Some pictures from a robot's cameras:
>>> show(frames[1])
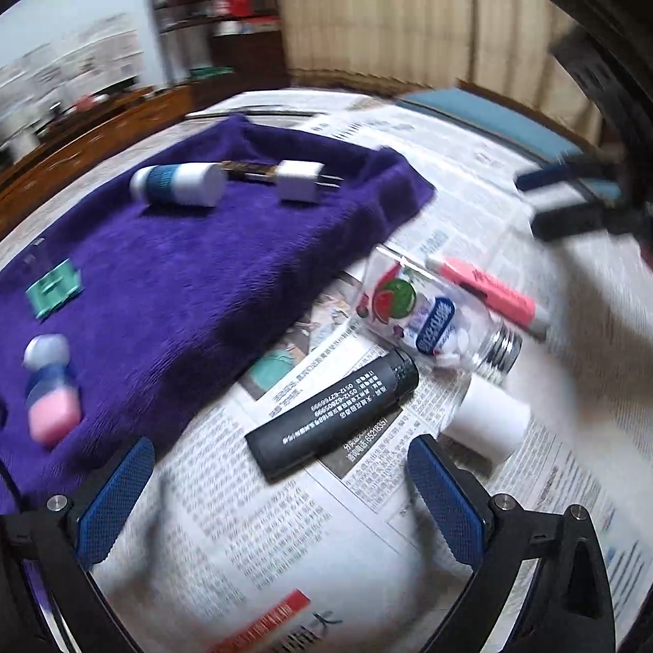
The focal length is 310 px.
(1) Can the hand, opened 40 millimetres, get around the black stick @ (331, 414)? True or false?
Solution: True.
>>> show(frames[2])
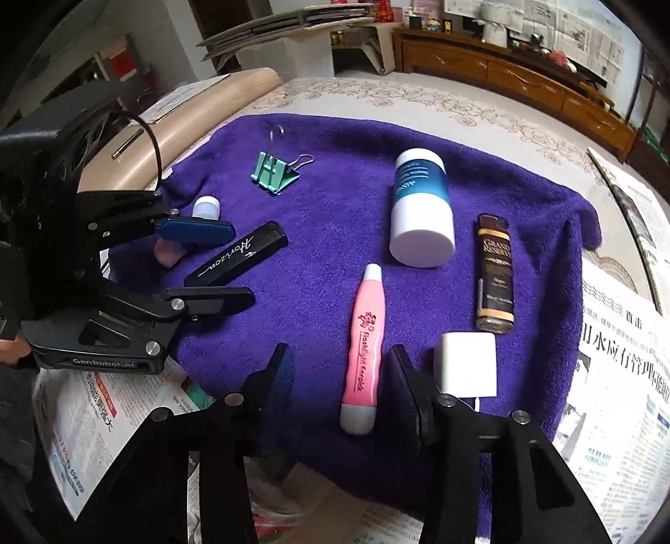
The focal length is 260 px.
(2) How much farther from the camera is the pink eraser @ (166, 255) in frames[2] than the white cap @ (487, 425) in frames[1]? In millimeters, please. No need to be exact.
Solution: 70
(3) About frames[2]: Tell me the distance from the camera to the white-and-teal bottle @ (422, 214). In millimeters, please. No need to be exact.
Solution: 121
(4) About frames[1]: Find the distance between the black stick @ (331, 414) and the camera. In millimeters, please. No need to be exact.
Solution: 119
